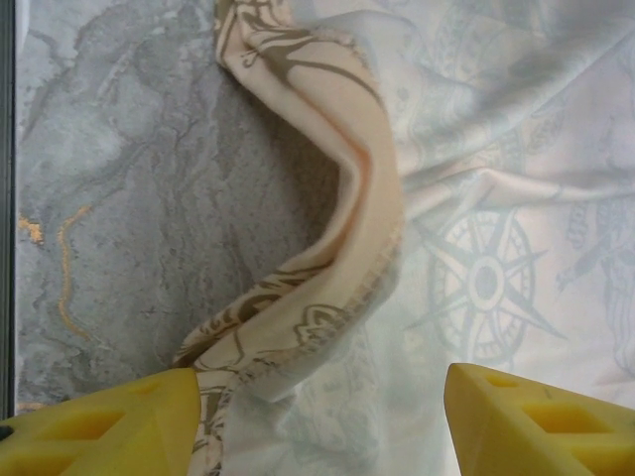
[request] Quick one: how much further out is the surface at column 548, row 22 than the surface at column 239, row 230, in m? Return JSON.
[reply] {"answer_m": 0.074}
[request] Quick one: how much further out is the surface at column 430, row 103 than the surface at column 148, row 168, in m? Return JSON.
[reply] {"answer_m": 0.049}
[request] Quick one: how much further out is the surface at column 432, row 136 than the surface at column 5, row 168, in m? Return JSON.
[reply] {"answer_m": 0.064}
